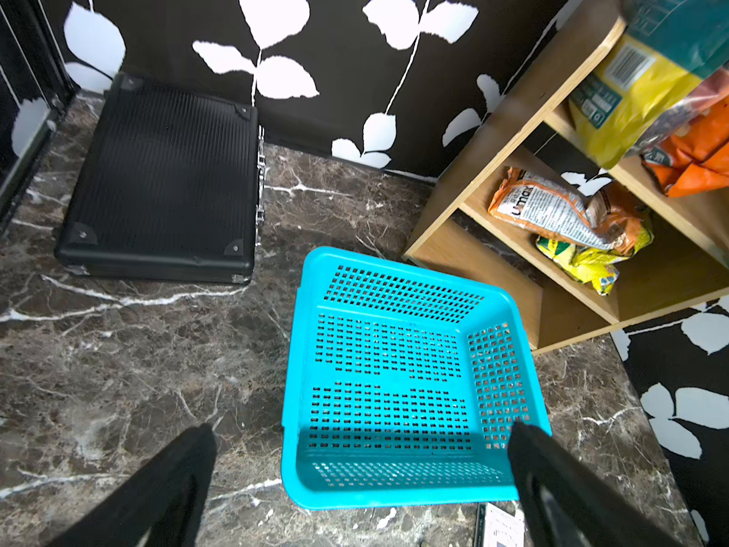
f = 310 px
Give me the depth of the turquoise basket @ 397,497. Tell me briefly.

Looks like 11.7 inches.

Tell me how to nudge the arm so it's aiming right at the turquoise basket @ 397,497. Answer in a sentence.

That's 1.3 inches to the right and 9.2 inches down.

